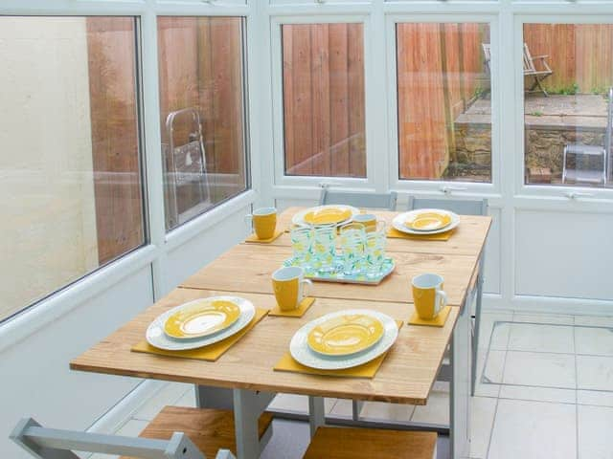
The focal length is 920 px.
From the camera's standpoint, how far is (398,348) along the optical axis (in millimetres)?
2455

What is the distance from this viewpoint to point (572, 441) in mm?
3527

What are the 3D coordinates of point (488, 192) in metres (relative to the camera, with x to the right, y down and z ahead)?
(0.97, -0.20, 4.92)

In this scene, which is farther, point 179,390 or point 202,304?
point 179,390

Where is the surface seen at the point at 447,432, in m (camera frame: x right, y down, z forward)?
(0.51, 0.74, 3.36)

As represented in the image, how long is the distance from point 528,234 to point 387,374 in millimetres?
2784

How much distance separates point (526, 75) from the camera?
4754 millimetres

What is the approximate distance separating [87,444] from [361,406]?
2004 millimetres

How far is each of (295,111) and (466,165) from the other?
1001 mm

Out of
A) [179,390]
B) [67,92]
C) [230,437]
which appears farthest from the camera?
[179,390]

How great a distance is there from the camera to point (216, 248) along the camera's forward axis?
15.5 ft

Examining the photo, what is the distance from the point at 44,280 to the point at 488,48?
2.62m

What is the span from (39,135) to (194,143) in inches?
51.7

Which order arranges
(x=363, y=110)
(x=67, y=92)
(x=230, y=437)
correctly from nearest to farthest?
(x=230, y=437), (x=67, y=92), (x=363, y=110)

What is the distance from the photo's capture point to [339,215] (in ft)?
12.0

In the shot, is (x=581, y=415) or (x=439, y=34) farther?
(x=439, y=34)

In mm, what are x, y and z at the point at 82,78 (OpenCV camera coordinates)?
(-866, -584, 3580)

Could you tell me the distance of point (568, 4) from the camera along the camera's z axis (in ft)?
14.9

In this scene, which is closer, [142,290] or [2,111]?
[2,111]

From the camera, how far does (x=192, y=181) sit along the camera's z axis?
454cm

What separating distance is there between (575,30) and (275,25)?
1.59m

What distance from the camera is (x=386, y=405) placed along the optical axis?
12.8 feet

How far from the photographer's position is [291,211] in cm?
396
